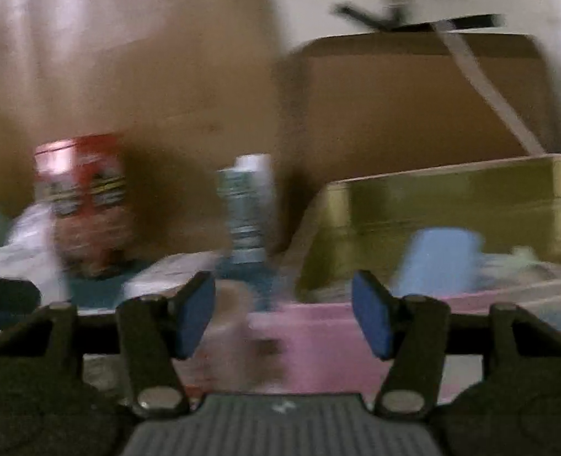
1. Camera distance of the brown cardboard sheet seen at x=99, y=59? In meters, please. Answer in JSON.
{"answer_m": 0.533}
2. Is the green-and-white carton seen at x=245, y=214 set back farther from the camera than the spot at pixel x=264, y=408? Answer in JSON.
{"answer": true}
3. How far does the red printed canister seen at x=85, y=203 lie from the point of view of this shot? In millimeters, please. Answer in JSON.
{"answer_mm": 479}
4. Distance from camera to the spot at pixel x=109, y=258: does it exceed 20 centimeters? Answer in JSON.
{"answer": true}
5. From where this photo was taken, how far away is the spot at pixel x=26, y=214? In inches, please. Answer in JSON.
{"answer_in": 23.1}
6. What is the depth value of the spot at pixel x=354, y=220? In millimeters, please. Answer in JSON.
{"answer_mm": 486}
